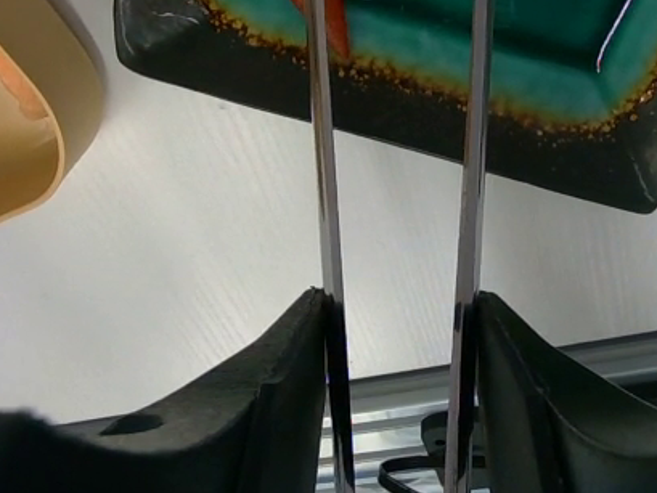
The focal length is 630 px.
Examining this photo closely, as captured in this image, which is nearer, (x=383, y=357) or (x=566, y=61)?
(x=566, y=61)

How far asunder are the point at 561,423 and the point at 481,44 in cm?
16.9

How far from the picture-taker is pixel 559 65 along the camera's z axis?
0.212 metres

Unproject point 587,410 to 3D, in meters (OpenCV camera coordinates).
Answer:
(0.032, 0.020, 0.075)

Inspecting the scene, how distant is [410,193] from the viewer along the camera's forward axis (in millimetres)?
269

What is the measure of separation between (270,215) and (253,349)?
0.597ft

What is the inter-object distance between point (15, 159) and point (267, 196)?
0.103 m

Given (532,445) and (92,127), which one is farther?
(92,127)

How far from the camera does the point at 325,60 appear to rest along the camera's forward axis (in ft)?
0.702

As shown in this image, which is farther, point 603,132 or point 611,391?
point 603,132

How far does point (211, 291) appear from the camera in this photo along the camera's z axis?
32.2 cm

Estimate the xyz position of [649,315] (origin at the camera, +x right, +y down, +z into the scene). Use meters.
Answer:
(0.159, 0.035, 0.296)

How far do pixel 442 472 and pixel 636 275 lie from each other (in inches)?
6.84

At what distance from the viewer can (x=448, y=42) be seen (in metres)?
0.213

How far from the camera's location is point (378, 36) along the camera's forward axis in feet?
0.701

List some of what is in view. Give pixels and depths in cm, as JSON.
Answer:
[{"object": "tray", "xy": [627, 174], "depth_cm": 22.3}, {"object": "lunch box", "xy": [40, 37], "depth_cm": 22.2}]

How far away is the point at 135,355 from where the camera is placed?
0.361 m

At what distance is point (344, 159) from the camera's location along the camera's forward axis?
0.263 meters
